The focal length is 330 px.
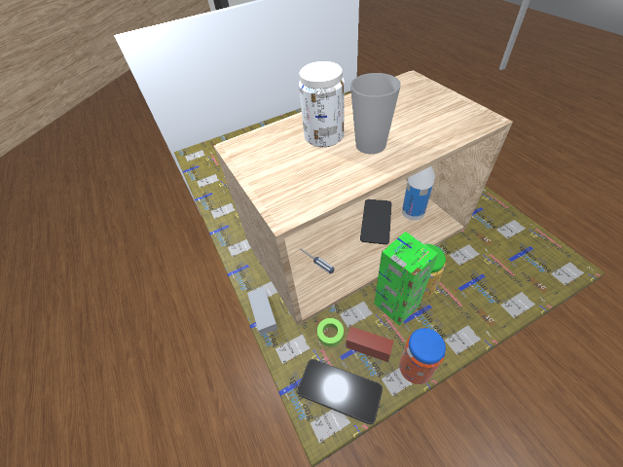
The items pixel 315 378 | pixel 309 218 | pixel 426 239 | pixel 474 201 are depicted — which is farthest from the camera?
pixel 426 239

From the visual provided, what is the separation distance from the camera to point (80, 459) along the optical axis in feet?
4.603

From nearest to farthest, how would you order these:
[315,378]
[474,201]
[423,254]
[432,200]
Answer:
[423,254] → [315,378] → [474,201] → [432,200]

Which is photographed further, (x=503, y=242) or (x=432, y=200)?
(x=432, y=200)

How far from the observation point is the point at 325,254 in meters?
0.833

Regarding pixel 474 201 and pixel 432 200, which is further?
pixel 432 200

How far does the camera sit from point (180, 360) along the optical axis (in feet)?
5.395

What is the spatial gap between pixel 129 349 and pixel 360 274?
147.7cm

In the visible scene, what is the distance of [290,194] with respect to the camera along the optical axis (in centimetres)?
54.8

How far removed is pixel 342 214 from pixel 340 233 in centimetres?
7.0

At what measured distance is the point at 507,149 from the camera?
98.10 inches

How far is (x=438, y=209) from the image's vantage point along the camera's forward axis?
0.900 metres

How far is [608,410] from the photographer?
137.5 centimetres

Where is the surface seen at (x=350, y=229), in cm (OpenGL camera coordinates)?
(10.5, 1.2, -87.9)

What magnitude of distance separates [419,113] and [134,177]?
252.8cm

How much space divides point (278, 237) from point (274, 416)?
125.0cm

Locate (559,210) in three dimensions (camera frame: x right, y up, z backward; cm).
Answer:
(155.2, 14.3, -207.6)

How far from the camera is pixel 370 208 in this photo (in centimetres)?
91.0

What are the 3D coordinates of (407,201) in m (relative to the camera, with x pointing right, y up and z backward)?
(0.246, 0.081, -0.851)

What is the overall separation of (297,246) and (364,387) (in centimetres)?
37.0

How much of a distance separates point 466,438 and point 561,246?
0.967 meters

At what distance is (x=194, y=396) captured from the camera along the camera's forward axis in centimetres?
153.1
